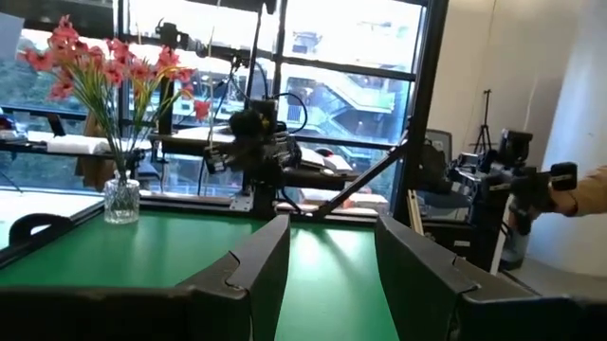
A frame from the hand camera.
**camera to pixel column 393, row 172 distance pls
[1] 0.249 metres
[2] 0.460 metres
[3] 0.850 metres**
3

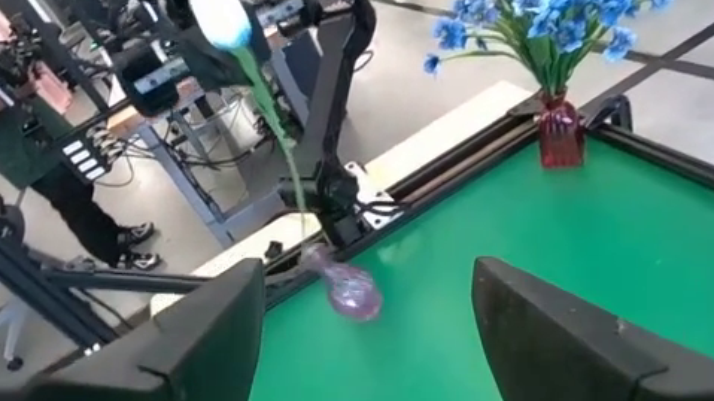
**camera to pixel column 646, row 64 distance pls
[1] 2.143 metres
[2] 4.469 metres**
1

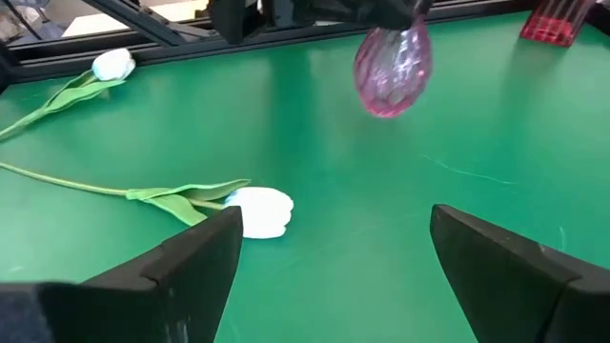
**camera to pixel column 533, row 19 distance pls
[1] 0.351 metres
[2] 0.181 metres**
1

